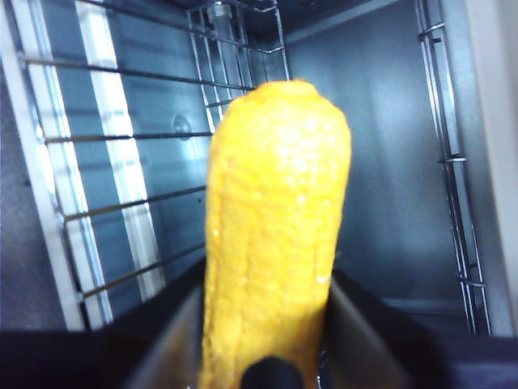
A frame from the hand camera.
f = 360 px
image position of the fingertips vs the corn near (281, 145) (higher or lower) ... Lower.
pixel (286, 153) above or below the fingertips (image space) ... Above.
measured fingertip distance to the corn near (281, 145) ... 5.6 cm.
